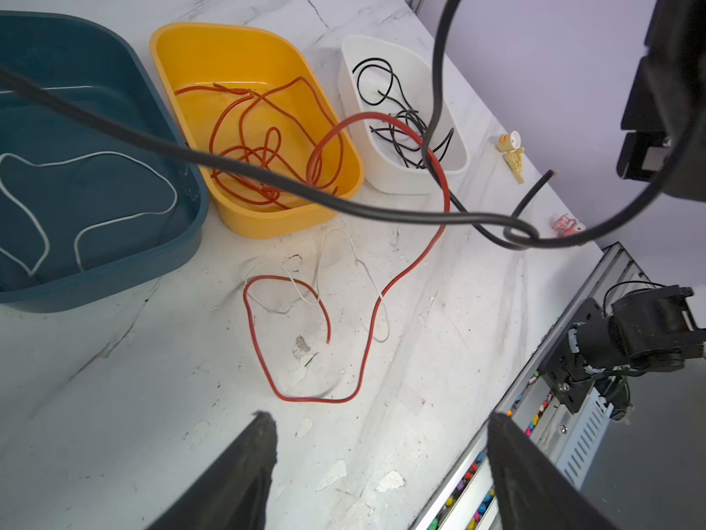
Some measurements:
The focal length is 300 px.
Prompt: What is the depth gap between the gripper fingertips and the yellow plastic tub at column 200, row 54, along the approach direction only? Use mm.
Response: 356

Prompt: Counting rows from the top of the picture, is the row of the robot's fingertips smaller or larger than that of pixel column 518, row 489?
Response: smaller

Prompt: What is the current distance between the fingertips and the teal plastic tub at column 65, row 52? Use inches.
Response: 17.0

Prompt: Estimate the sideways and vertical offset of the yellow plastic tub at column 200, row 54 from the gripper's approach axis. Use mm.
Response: left by 212 and up by 134

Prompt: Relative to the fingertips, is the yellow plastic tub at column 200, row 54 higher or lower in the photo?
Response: higher

